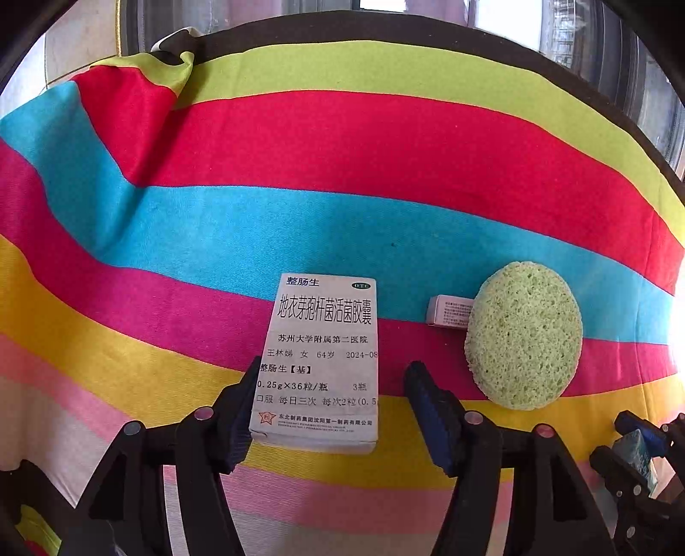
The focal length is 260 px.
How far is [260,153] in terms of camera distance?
0.144 meters

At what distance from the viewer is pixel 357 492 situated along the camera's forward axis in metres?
0.086

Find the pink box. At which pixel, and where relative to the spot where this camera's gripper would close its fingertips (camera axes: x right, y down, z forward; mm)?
(450, 311), offset (55, -26, -9)

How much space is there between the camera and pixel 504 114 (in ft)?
0.353

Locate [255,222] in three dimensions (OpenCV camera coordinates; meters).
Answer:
(-0.048, -0.041, 0.143)

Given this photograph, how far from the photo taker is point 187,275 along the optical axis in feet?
0.458

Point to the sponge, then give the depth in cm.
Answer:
(525, 336), 10.3 cm

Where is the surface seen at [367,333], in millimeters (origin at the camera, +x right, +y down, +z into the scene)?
(10, 14, 96)

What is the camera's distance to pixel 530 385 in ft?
0.325

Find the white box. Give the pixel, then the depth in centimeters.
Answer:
(323, 359), 9.1 centimeters

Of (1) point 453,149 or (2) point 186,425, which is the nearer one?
(2) point 186,425

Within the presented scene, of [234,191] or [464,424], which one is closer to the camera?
[464,424]

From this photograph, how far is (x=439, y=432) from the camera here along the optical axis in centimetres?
7.3

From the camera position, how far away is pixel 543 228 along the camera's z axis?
126 mm

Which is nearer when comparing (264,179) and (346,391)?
(346,391)

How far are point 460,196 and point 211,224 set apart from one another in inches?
5.84

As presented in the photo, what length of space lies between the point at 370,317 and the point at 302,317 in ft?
0.086

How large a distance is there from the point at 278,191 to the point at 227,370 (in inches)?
4.06

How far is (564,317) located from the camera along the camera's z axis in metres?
0.103
